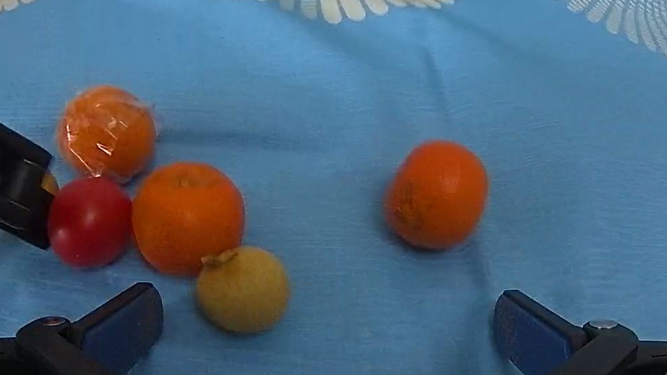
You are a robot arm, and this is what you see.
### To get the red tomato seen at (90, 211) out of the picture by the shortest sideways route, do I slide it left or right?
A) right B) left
B) left

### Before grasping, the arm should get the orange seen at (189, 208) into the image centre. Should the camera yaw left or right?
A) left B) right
A) left

